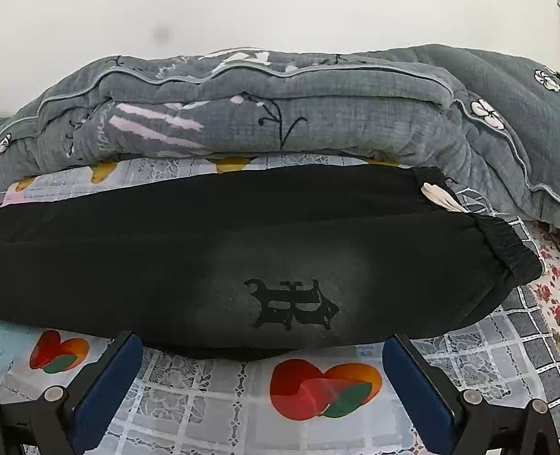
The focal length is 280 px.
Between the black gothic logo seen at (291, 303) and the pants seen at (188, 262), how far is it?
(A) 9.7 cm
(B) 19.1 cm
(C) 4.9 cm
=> A
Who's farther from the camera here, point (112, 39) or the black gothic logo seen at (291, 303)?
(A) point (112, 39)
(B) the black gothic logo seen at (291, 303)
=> A
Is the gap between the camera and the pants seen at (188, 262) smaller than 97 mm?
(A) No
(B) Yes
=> A
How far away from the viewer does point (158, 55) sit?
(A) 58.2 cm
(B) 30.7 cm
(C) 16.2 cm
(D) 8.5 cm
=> A
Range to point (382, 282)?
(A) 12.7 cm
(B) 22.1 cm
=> B
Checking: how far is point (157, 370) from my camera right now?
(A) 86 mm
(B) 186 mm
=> B
